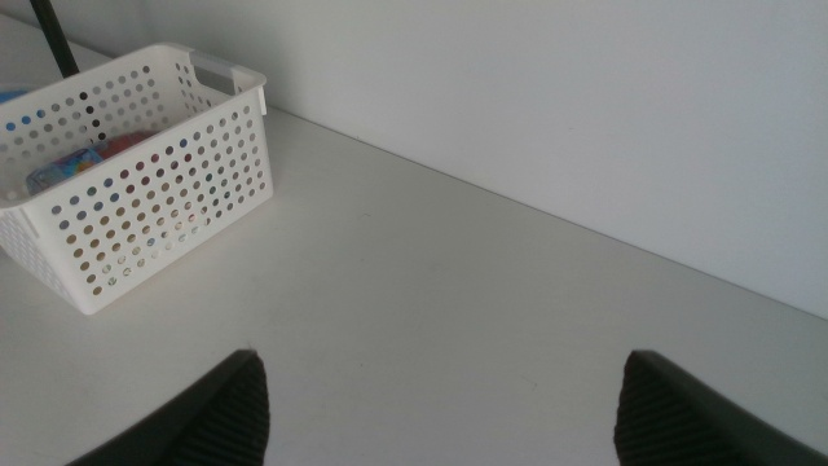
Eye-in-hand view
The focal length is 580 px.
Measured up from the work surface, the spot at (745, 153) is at 5 in.
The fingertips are 12 in off the work surface.
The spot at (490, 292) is 0 in above the work surface.
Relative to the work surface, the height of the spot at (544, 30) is 8 in.
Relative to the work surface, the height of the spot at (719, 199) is 3 in.
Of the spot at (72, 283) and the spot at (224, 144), the spot at (72, 283) is lower.
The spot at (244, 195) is 1 in above the work surface.
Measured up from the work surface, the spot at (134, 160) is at 5 in.
